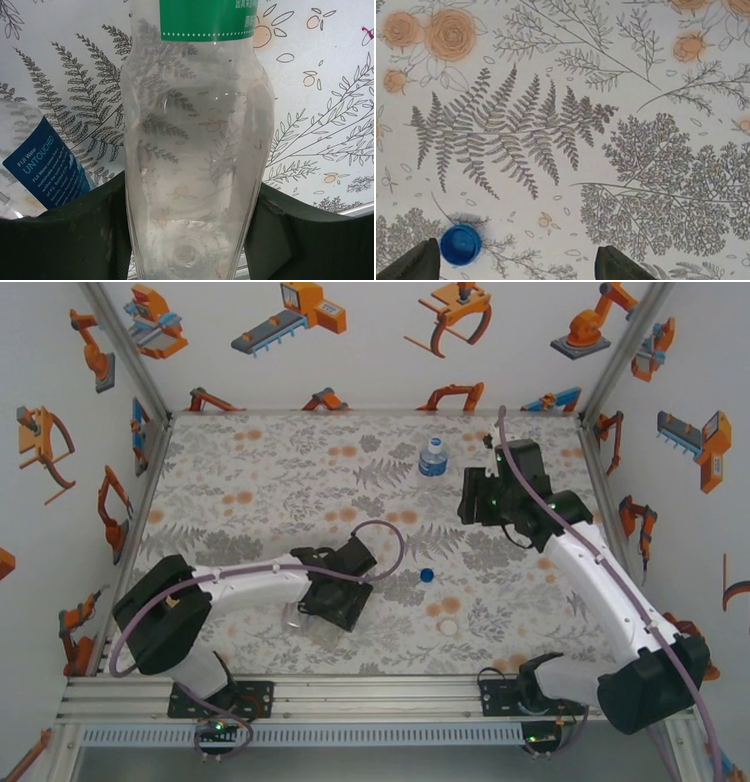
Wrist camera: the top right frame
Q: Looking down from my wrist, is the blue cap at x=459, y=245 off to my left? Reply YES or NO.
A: YES.
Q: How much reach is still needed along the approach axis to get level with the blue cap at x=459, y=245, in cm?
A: 11.7 centimetres.
